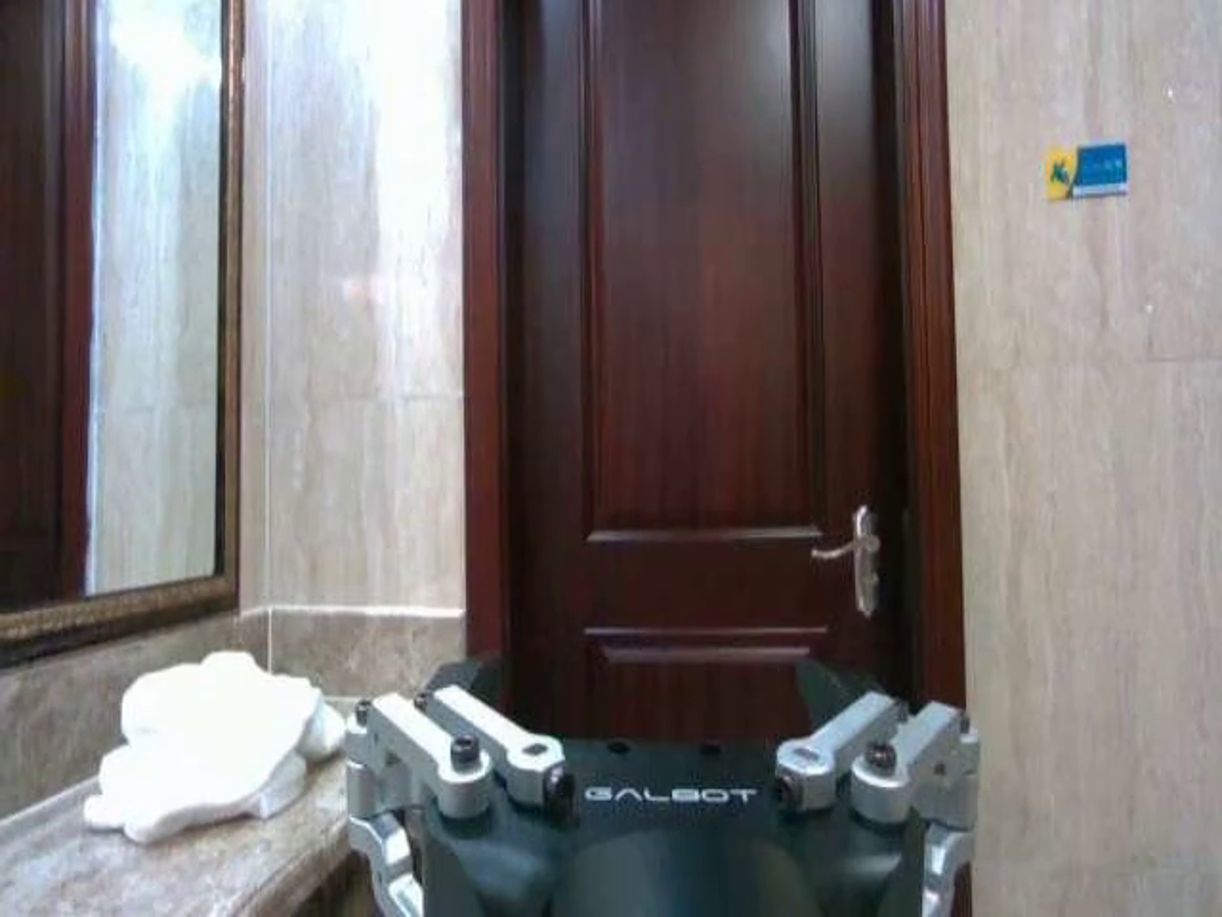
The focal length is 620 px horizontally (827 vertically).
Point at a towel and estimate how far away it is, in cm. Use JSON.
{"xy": [210, 742], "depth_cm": 72.4}
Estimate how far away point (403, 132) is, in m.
1.178
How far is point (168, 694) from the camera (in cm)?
76.0
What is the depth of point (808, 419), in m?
1.147
